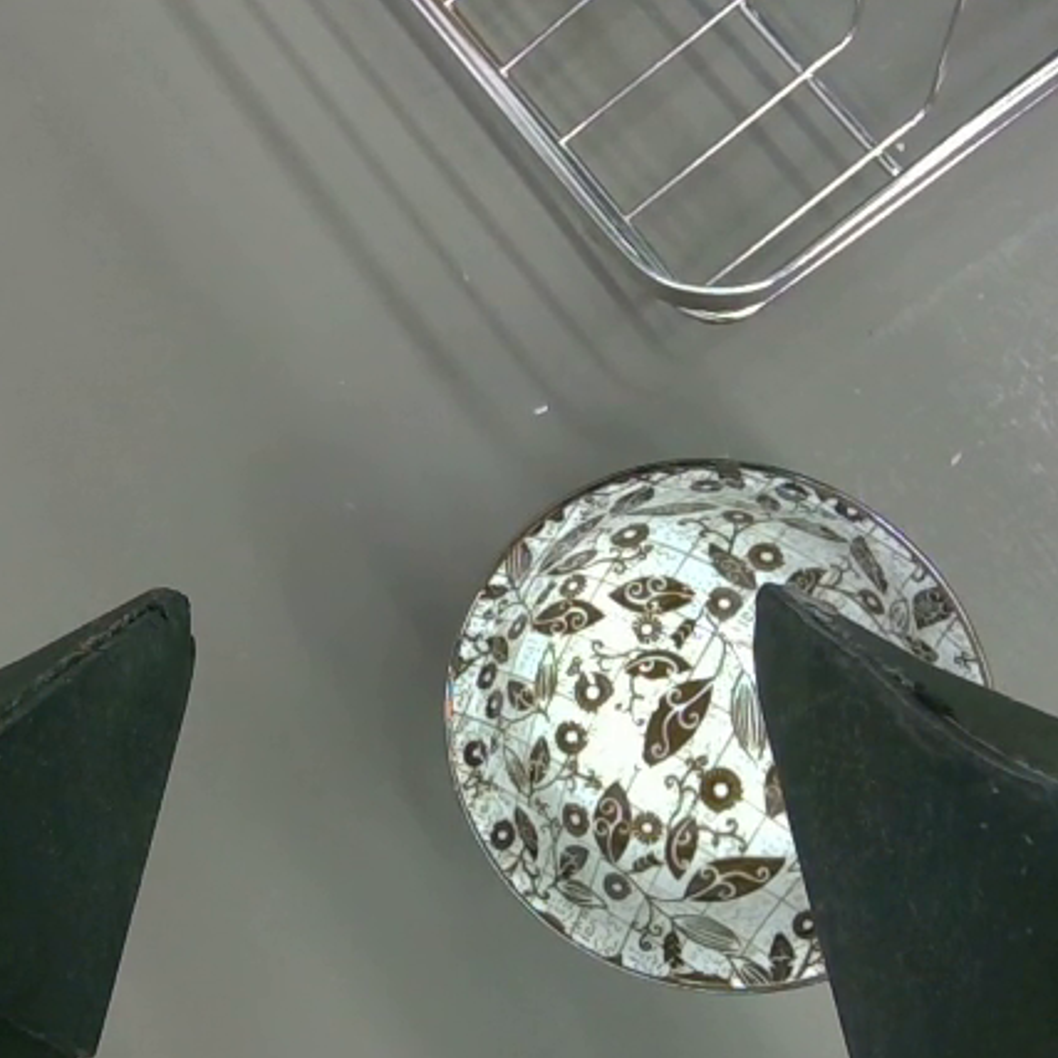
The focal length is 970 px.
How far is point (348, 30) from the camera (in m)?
0.324
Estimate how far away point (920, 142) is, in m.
0.280
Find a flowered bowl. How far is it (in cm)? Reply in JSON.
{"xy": [615, 781], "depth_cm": 25.3}
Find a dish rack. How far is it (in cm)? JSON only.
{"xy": [742, 73], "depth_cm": 29.3}
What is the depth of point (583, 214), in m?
0.301
